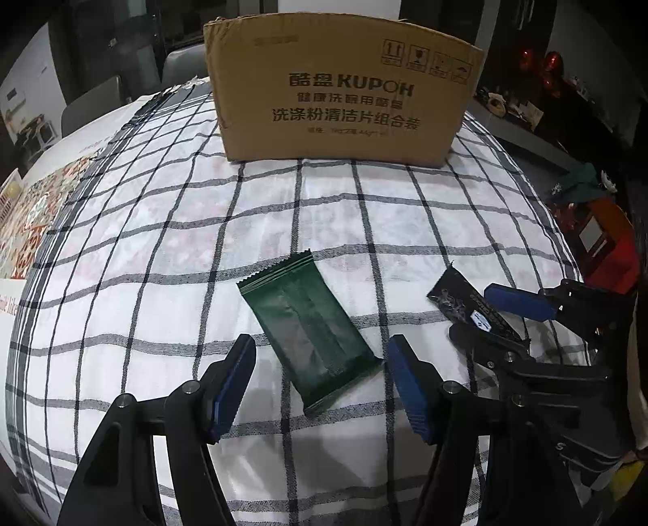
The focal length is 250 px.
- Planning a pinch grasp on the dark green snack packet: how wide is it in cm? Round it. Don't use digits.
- five centimetres
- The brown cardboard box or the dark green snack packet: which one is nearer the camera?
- the dark green snack packet
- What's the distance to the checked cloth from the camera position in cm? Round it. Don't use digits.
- eighteen centimetres
